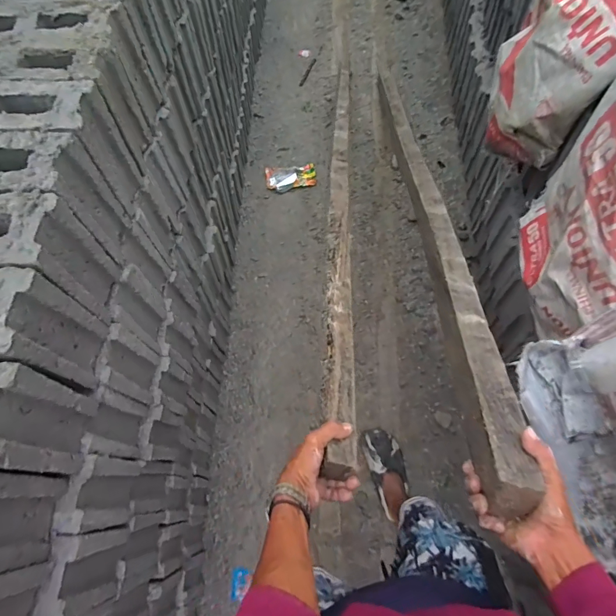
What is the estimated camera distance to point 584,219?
2.140 ft

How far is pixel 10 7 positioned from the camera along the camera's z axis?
676mm

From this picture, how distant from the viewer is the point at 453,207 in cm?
171.7

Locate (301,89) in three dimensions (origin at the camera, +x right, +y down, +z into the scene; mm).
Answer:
(-31, -1111, 2061)

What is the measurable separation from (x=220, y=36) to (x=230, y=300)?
0.887 metres

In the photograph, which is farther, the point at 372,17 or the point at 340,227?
the point at 372,17

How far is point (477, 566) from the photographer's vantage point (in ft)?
2.042

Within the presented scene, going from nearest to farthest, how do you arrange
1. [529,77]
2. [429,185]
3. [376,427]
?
[529,77]
[429,185]
[376,427]

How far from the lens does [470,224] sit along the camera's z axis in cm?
166.3

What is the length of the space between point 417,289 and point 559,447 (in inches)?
35.18

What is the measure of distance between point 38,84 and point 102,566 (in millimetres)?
706

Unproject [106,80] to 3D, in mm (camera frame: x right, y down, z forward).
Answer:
(-305, -345, 614)

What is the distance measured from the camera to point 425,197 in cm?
99.0

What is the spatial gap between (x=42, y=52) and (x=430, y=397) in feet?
4.310

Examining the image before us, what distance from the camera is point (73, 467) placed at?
0.520 meters

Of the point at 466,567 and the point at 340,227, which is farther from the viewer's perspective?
the point at 340,227

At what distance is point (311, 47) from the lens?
2.228 m

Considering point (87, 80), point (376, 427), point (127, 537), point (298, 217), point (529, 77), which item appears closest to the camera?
point (87, 80)

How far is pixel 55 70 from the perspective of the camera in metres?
0.587

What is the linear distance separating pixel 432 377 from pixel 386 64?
1.687 m

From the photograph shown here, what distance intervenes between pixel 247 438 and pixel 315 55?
200.6 cm

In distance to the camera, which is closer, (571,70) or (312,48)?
(571,70)

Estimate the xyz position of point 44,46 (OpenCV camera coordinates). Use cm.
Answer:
(-40.3, -39.9, 61.8)
